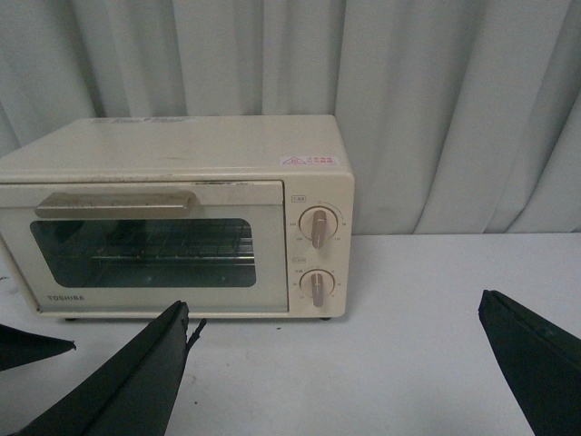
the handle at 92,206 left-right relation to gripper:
left
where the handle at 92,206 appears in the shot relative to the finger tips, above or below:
above
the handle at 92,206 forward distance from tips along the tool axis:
19.6 cm
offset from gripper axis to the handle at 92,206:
17.8 cm left, then 7.2 cm down
